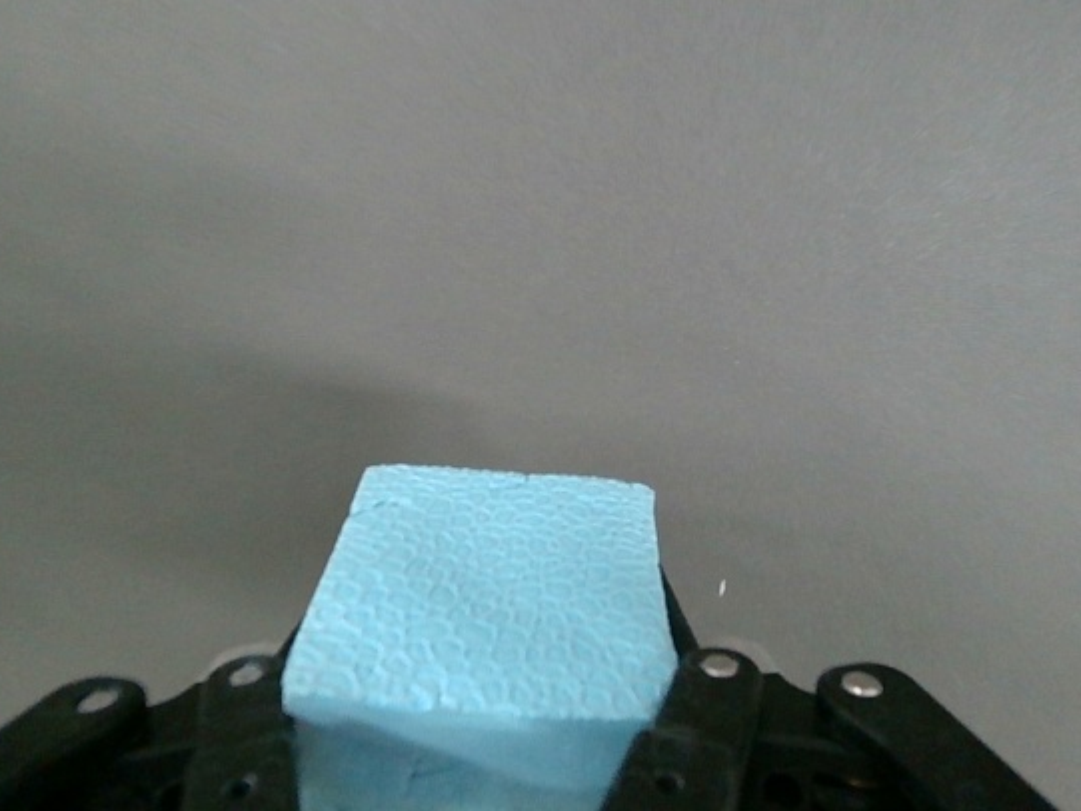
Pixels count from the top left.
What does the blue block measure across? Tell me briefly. Something like 0.06 metres.
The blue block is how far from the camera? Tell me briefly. 0.12 metres, roughly.
